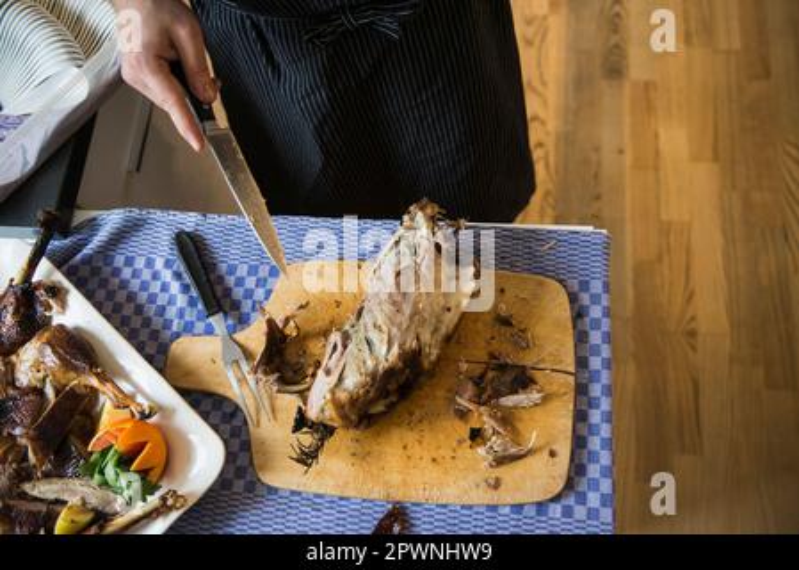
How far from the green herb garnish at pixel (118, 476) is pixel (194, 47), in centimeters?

Looks like 46.1 centimeters.

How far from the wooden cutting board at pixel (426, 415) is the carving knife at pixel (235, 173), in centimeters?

Looks like 33.9 centimeters.

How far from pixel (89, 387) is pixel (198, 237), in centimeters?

Looks like 21.6 centimeters.

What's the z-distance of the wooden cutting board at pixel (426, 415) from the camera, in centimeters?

The depth is 127.4 centimeters.

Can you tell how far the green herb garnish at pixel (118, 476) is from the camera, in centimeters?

122.1 centimeters.

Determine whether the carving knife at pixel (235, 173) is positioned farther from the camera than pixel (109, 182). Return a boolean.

False

